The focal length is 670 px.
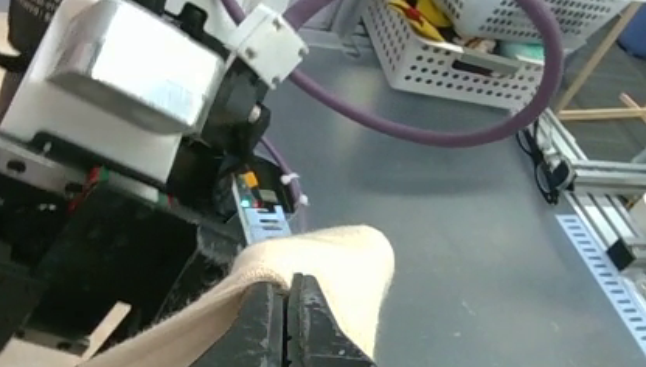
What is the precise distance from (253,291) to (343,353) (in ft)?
0.12

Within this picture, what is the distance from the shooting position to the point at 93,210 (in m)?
0.22

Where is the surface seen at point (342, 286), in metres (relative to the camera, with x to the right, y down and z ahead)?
(0.004, 0.024, 0.155)

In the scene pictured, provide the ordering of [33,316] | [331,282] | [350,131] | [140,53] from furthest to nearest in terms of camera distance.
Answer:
[350,131] > [33,316] > [140,53] > [331,282]

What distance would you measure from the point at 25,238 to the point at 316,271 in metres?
0.13

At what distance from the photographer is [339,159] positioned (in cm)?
71.7

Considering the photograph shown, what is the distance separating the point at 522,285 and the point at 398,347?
18.0cm

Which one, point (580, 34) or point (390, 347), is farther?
point (580, 34)

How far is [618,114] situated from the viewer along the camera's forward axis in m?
2.86

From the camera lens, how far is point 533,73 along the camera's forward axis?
0.86 metres

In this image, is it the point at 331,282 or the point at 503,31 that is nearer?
the point at 331,282

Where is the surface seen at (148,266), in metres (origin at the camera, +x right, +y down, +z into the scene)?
(-0.064, 0.030, 0.240)

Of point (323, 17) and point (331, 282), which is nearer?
point (331, 282)

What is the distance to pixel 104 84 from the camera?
0.18 meters

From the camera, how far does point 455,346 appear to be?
58.6cm

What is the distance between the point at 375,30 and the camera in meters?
0.90

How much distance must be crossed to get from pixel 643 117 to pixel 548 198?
95.13 inches

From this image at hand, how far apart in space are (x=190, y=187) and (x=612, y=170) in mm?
537

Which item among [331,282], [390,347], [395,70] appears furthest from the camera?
[395,70]

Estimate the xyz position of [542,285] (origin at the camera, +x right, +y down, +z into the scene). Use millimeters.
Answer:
(221, 104, 688)

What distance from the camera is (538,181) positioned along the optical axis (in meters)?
0.82

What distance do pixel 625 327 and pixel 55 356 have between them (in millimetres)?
546

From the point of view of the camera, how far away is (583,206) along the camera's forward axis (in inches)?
31.82
